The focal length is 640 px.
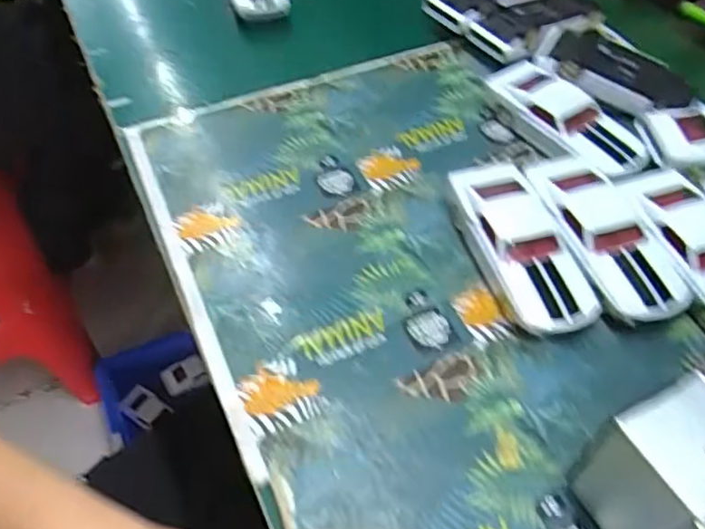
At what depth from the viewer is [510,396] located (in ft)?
1.224

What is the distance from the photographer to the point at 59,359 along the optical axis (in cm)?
104.0

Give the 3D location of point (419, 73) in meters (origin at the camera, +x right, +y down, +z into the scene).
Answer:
(0.058, -0.169, 0.554)

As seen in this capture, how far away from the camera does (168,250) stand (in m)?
0.439

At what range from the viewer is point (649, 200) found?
1.399ft

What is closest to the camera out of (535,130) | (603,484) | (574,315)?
(603,484)

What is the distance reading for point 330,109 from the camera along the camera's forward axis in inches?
20.89

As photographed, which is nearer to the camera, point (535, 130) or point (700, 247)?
point (700, 247)

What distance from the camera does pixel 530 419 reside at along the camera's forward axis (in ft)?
1.195

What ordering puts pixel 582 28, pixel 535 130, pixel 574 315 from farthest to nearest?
pixel 582 28 → pixel 535 130 → pixel 574 315

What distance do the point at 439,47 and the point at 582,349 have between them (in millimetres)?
312

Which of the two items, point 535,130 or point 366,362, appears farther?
point 535,130

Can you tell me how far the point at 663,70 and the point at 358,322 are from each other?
35.5cm

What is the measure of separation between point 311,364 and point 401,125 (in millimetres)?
226

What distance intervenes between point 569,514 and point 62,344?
90.9cm

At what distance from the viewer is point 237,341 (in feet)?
1.277

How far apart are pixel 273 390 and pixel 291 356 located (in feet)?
0.079

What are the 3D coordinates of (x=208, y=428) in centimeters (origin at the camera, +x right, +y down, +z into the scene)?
(-25.6, 28.9, 113.8)

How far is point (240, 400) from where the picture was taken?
369 millimetres

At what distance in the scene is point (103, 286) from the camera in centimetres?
107.9

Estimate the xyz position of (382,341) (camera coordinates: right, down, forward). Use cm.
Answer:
(1.8, 4.6, 39.3)

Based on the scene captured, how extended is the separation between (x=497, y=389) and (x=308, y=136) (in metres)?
0.250

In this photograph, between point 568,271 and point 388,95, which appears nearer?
point 568,271
